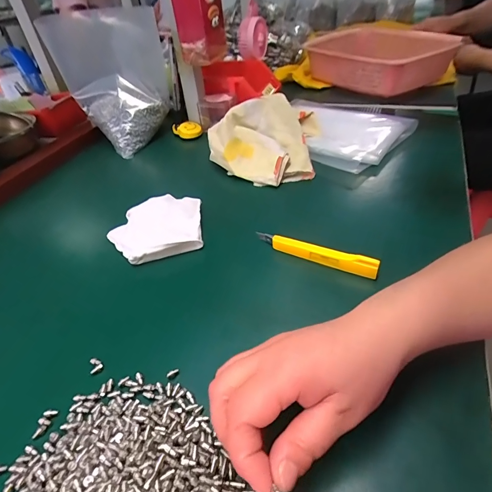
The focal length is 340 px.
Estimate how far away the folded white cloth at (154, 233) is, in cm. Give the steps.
Edges: (107, 237), (200, 213)
True size ≈ 11.7 cm
Size in pixels = √((200 - 107)² + (237 - 213)²) = 96 px
Distance from the camera = focal length × true size / size in pixels = 340 × 11.7 / 96 = 41.4 cm
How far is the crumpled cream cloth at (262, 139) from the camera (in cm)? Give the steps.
Edges: (207, 130), (316, 130)
True size ≈ 16.6 cm
Size in pixels = 316 - 207 = 109 px
Distance from the camera = focal length × true size / size in pixels = 340 × 16.6 / 109 = 51.8 cm
